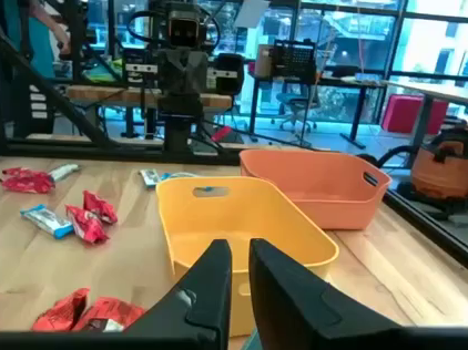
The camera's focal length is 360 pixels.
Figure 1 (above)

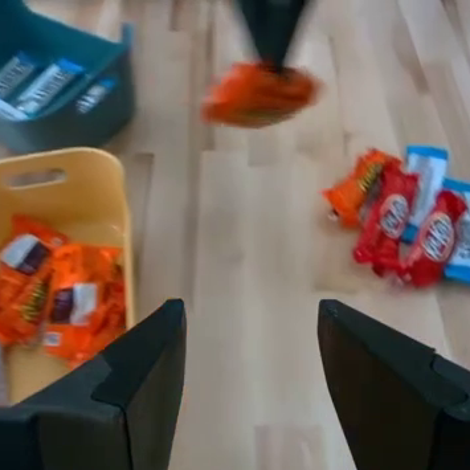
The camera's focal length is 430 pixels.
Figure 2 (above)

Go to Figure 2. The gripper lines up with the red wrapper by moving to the right.
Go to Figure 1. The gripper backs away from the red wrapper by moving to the right.
